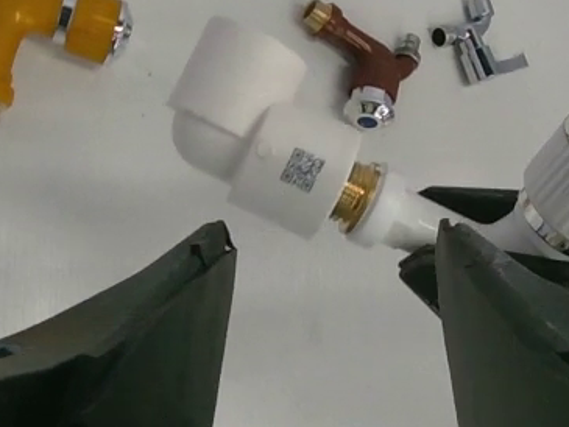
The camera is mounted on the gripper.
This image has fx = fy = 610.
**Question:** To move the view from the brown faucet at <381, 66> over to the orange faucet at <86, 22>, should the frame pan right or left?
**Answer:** left

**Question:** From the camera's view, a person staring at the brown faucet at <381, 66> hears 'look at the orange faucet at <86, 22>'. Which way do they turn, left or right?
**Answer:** left

